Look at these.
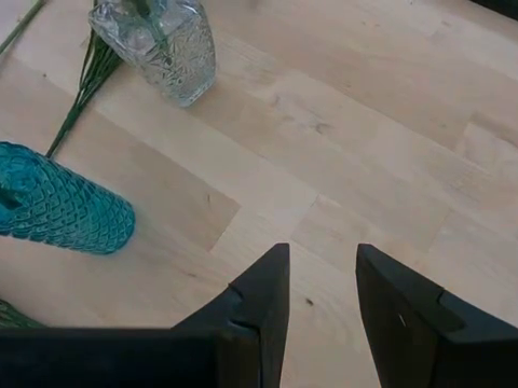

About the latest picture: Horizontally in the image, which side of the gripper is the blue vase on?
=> Left.
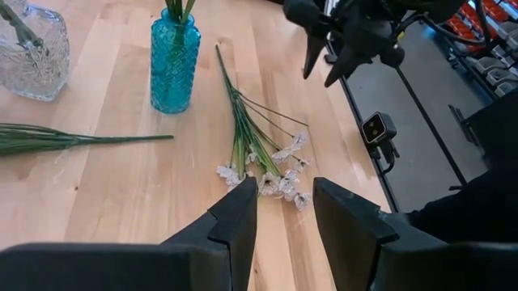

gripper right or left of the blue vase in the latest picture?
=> Right.
